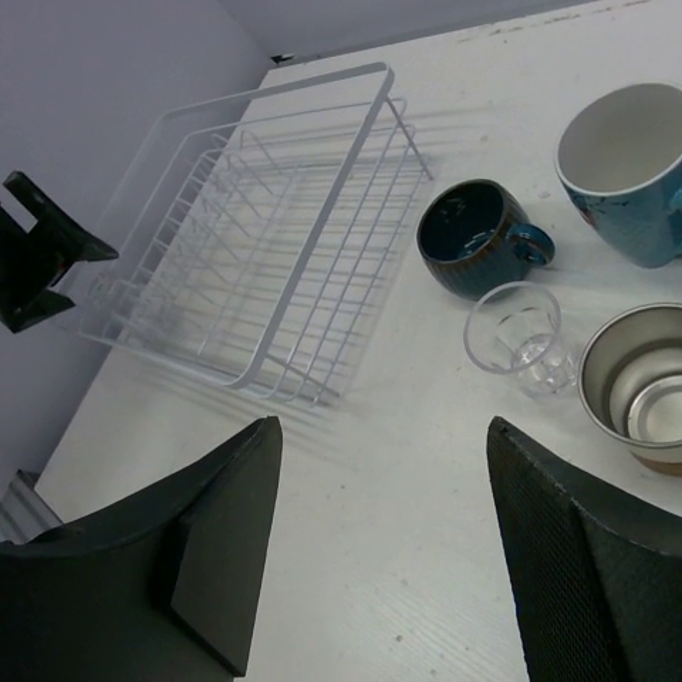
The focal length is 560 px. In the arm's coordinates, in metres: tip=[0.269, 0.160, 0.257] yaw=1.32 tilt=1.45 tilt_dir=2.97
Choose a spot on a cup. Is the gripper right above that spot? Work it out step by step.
Cup: pixel (632, 152)
Where the gripper would land: (616, 562)
Offset right in the picture ≈ 0.077 m
Offset up in the picture ≈ 0.224 m
Picture right, in the arm's axes = (cos(yaw), sin(yaw)) = (cos(1.32), sin(1.32)) = (0.248, 0.969)
Picture up, in the arm's axes = (-sin(yaw), cos(yaw)) = (-0.969, 0.248)
Move = offset right × picture right + offset up × picture up = 0.077 × (0.248, 0.969) + 0.224 × (-0.969, 0.248) = (-0.198, 0.130) m
Goal = tip + move = (0.269, 0.160) + (-0.198, 0.130) = (0.071, 0.290) m
Length of the move = √((-0.198)² + 0.130²) = 0.237 m
Lined up (within 0.02 m)? 0.237 ≥ 0.02, so no
